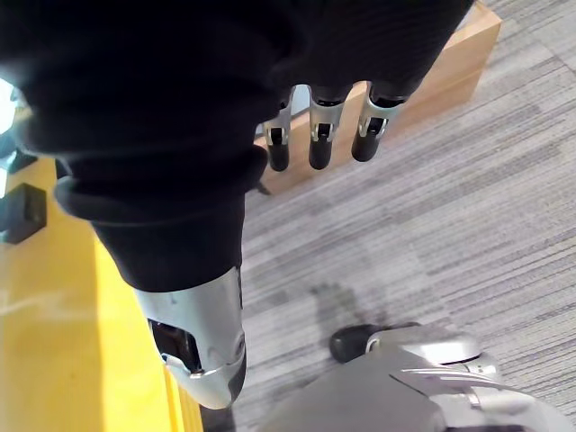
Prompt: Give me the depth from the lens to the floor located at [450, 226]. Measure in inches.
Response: 22.3

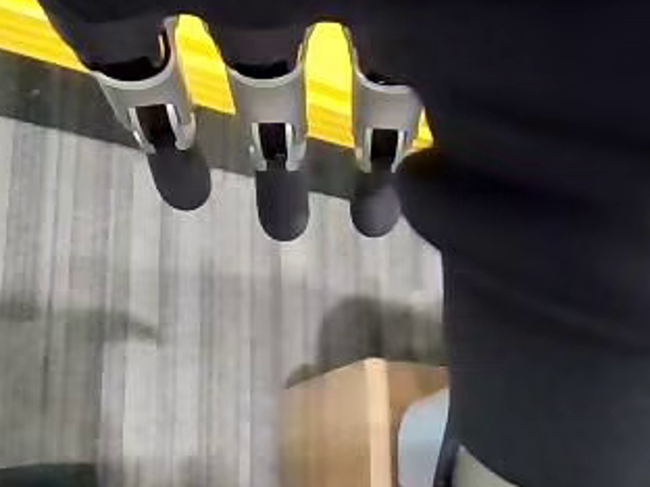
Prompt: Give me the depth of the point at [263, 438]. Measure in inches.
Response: 26.2

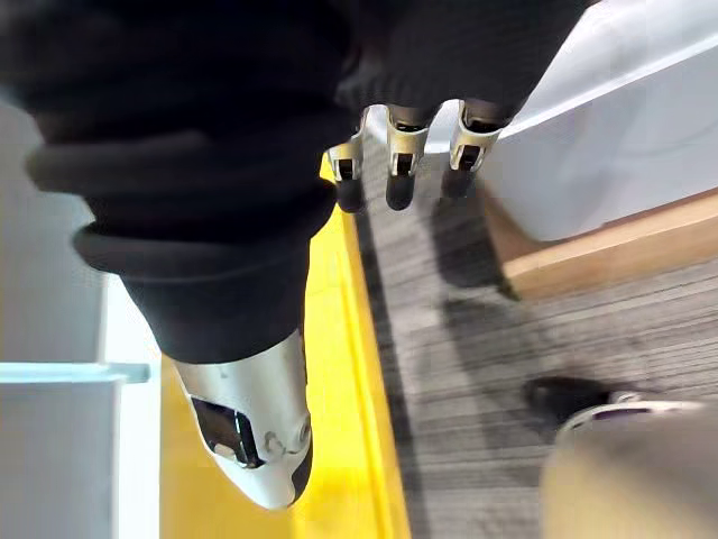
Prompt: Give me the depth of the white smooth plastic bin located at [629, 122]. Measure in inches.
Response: 7.0

